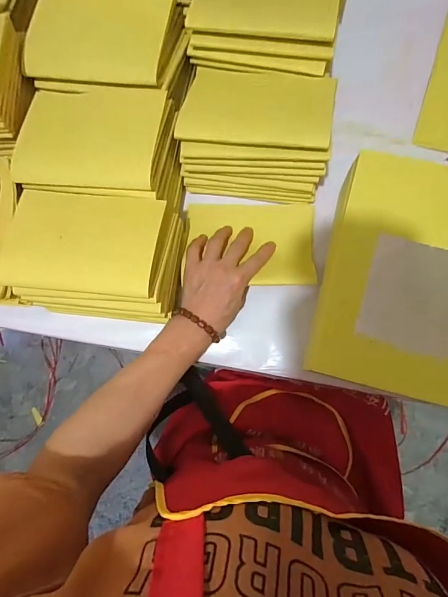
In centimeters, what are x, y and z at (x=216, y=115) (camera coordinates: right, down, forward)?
(-0.8, -20.1, 39.7)

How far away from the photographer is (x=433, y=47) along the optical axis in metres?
0.499

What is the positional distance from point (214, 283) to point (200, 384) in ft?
0.602

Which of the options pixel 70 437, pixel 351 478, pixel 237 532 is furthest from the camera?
pixel 351 478

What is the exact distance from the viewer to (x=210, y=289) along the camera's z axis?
40.4cm

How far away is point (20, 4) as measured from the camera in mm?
464

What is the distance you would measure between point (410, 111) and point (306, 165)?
199mm

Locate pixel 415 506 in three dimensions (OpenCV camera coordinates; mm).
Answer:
(637, 693, 1205)

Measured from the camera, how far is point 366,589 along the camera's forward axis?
0.186 metres

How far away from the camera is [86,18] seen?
1.366 feet

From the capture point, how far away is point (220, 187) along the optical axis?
1.509 feet

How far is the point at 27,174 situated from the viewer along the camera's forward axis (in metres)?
0.401

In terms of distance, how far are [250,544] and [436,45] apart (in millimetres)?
633

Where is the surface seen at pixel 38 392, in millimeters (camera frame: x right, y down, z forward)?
(-697, 351, 1357)

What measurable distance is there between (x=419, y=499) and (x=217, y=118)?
136.1 cm

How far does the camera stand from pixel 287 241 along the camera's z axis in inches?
17.88

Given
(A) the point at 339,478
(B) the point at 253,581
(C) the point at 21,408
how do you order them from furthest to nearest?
(C) the point at 21,408, (A) the point at 339,478, (B) the point at 253,581

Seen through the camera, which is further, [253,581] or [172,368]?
[172,368]

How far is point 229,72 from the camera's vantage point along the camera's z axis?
40.7 centimetres

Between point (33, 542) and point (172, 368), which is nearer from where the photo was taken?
point (33, 542)

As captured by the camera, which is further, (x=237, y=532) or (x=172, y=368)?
(x=172, y=368)

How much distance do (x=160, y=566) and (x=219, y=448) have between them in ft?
0.950

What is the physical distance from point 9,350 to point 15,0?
4.043ft
